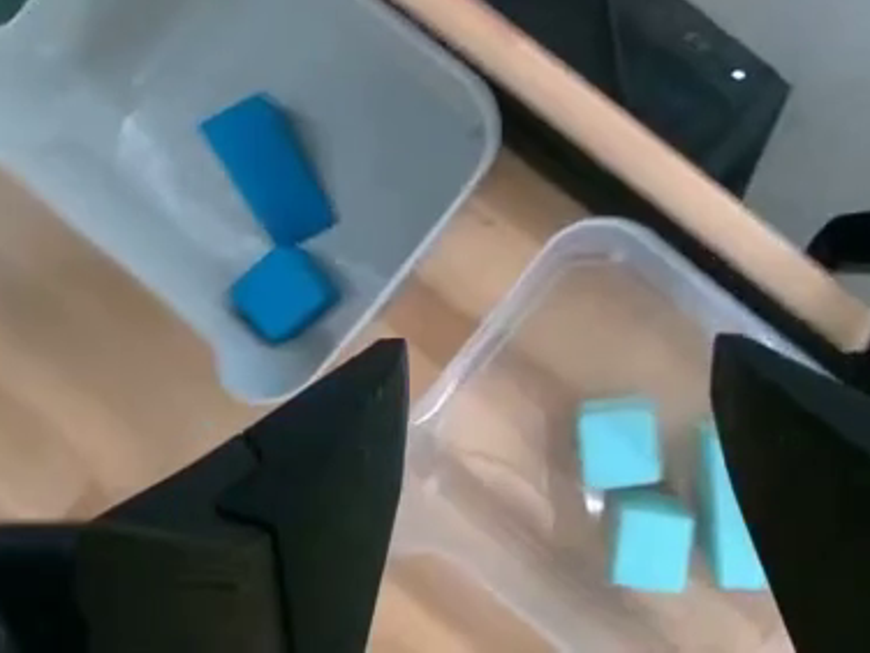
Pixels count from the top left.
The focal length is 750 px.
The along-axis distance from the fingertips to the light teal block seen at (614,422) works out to 159 mm.
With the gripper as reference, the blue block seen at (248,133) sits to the left.
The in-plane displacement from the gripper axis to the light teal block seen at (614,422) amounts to 36 mm to the right and 119 mm down.
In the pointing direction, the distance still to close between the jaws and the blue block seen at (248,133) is 219 mm.
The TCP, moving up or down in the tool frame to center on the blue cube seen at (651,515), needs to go 153 mm down.
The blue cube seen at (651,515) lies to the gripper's right.
